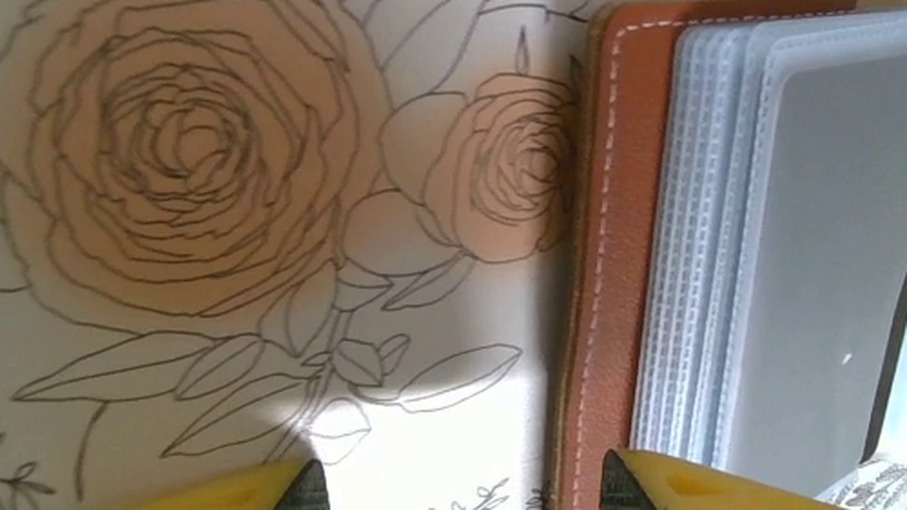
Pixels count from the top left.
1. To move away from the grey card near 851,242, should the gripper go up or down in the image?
Down
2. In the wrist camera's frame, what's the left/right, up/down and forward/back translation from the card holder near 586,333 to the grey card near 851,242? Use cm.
Right 4.7cm / up 1.3cm / forward 1.4cm
